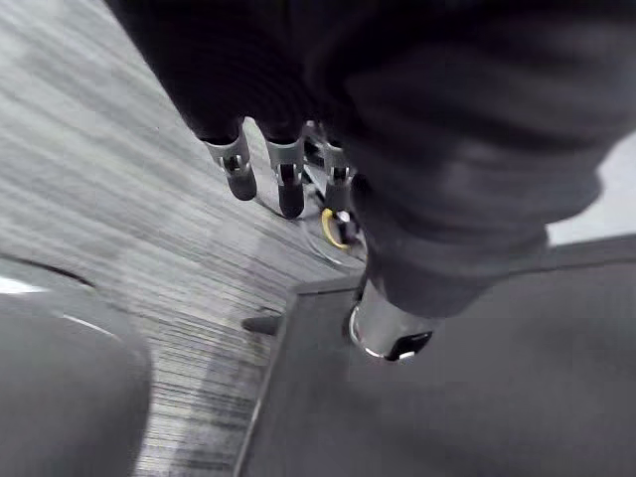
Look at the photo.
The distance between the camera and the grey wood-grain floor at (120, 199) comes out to 20.1 inches.
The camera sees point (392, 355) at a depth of 5.2 inches.
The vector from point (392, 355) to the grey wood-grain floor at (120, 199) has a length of 21.7 inches.
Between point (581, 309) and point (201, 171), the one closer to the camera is point (581, 309).
